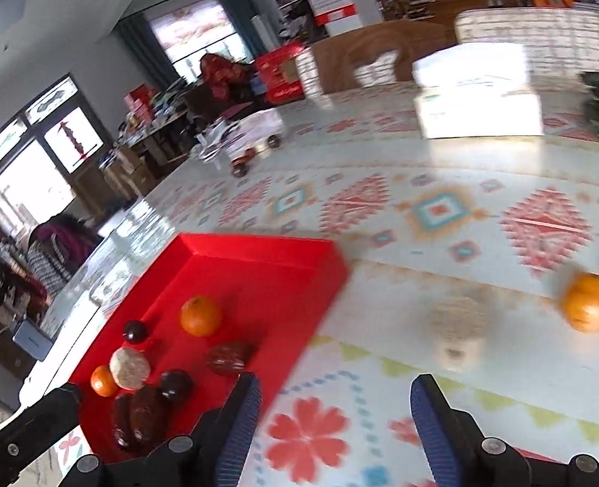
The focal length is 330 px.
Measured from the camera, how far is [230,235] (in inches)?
12.43

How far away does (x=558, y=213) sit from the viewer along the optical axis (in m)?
0.202

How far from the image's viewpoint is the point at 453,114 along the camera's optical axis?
0.324m

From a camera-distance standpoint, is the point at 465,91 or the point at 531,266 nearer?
the point at 531,266

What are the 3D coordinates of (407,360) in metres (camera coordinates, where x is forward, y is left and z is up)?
(0.177, -0.063, -0.067)

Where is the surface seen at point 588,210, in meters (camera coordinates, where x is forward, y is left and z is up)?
(0.189, -0.225, 0.037)

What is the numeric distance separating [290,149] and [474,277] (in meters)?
0.408

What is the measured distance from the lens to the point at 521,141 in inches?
11.51

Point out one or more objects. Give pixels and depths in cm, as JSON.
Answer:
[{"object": "patterned table", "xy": [384, 425], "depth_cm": 15.3}]

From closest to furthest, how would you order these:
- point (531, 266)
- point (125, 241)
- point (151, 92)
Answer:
point (531, 266), point (125, 241), point (151, 92)

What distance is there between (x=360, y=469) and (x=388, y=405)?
4.0 cm

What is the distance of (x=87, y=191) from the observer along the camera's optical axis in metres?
4.157

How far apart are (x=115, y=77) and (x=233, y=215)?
555.9 cm

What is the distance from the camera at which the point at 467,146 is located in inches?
12.82

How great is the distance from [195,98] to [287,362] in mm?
3711

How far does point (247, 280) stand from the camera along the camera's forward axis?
0.305 metres

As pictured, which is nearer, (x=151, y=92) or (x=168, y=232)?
(x=168, y=232)

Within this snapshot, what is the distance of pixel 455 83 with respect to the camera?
1.055ft
